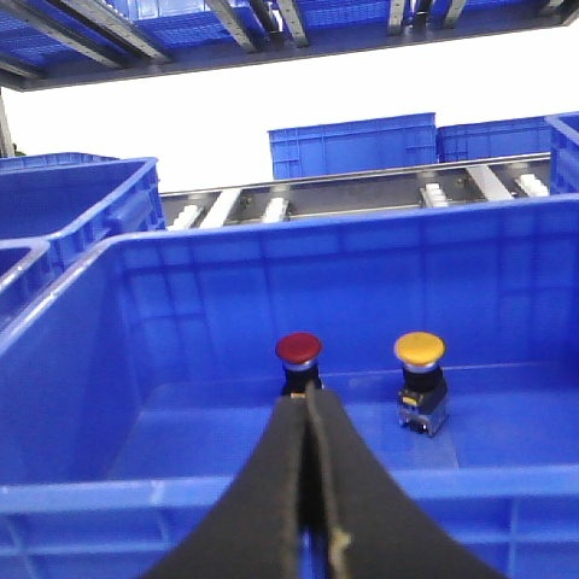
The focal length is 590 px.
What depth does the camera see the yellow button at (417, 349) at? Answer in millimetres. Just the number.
466
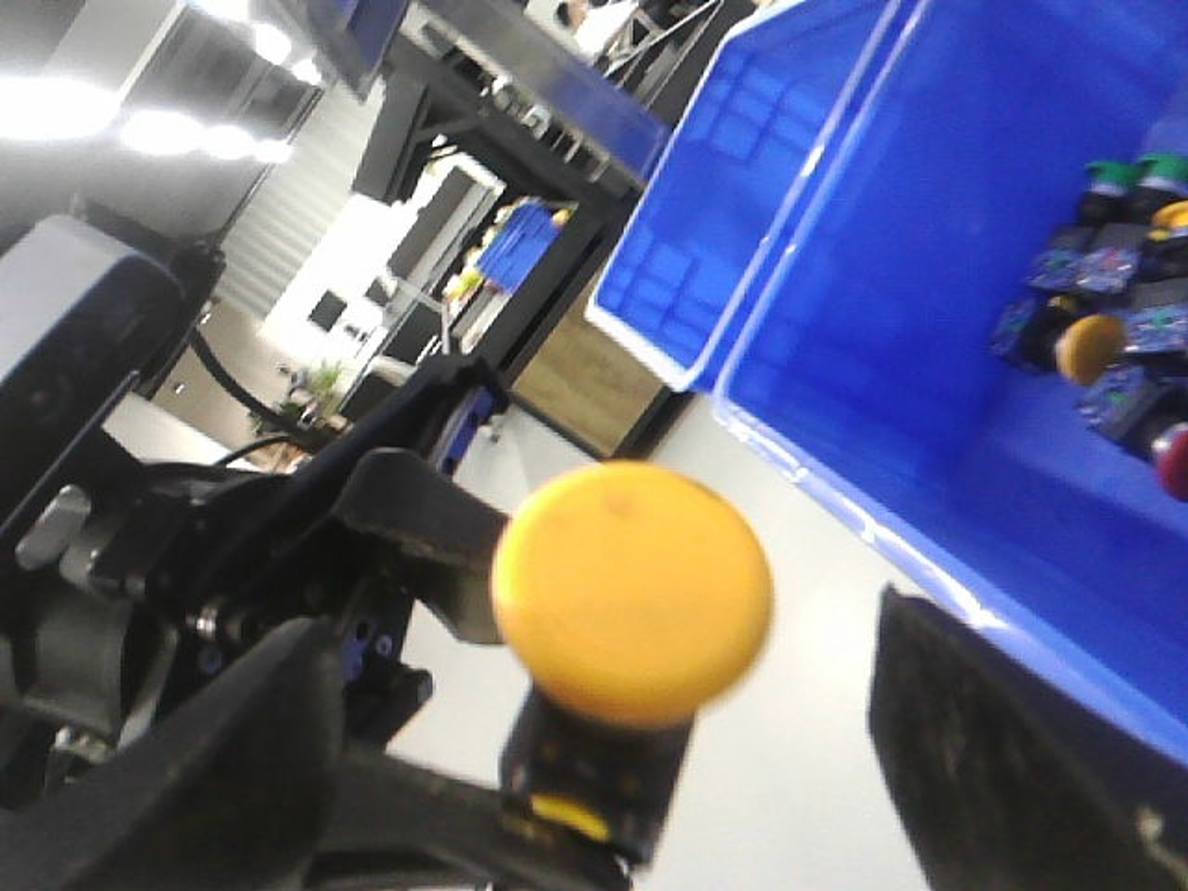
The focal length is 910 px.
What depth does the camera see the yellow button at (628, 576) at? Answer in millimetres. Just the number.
122
